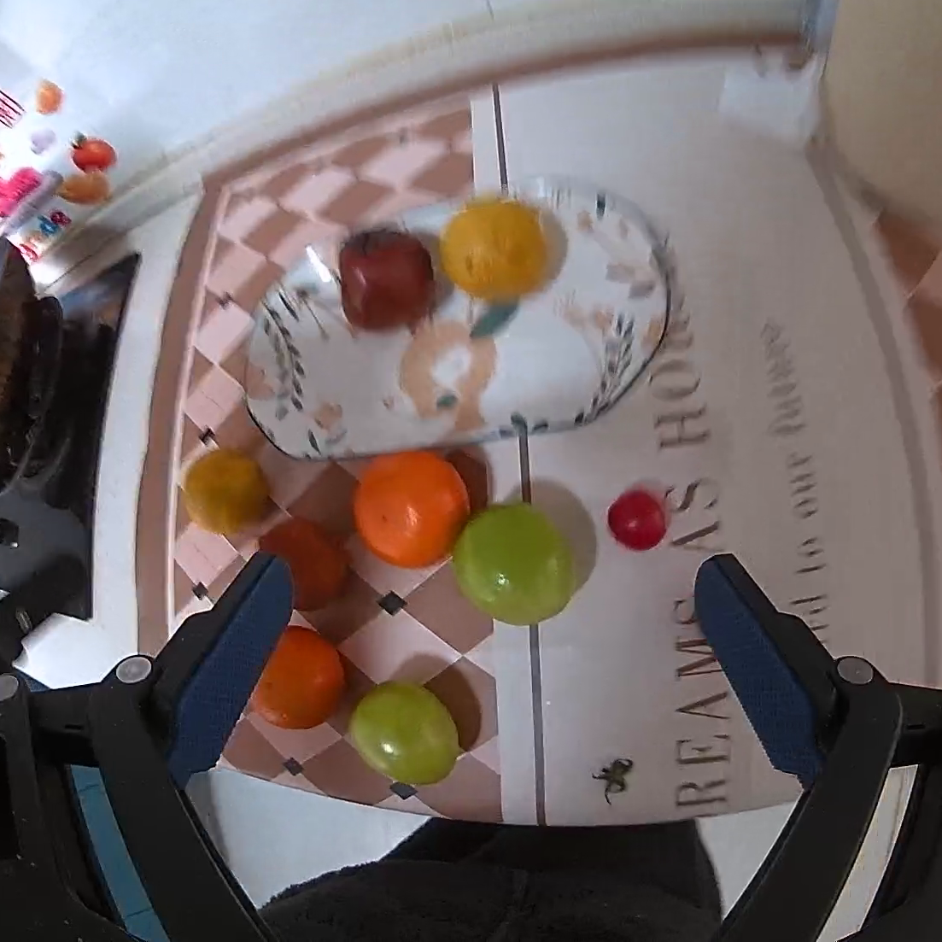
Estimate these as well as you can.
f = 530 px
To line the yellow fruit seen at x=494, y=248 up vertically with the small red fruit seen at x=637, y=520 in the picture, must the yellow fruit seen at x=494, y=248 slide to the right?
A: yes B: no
A
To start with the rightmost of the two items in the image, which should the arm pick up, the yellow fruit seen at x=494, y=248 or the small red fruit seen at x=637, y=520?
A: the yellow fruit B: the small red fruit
B
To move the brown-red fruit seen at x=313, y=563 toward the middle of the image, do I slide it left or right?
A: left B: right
B
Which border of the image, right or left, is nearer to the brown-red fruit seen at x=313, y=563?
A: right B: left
B
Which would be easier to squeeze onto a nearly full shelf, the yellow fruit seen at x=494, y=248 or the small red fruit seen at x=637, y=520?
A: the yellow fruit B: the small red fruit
B
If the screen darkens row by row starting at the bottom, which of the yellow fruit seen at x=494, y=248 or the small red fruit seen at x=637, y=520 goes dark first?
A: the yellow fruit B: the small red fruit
B
